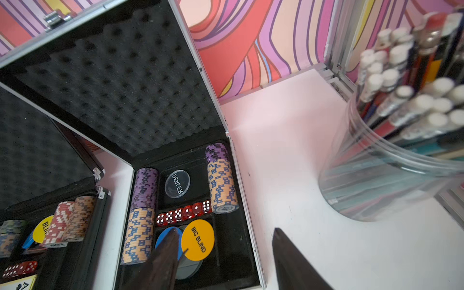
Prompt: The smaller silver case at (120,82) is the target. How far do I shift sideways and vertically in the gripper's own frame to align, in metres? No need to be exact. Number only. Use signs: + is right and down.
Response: (-0.15, -0.06)

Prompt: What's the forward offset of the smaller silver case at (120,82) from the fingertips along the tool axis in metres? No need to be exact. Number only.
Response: 0.17

